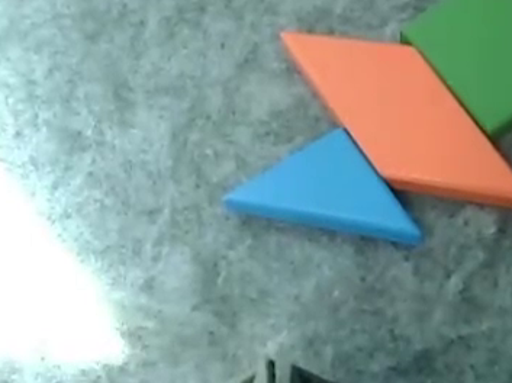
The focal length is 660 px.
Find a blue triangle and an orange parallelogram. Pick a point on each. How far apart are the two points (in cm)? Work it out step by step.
Blue triangle: at (325, 192), depth ≈ 13.9 cm
Orange parallelogram: at (405, 118), depth ≈ 14.3 cm
Difference in the image plane ≈ 2.4 cm
Depth difference = 14.3 − 13.9 = 0.4 cm
Distance = √(difference in the image plane² + depth difference²) = √(2.4² + 0.4²) = 2.4 cm
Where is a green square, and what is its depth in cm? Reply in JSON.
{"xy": [504, 38], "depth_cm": 14.4}
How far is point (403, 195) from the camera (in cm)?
14.7
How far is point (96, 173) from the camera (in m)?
0.150
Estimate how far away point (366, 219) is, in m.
0.137
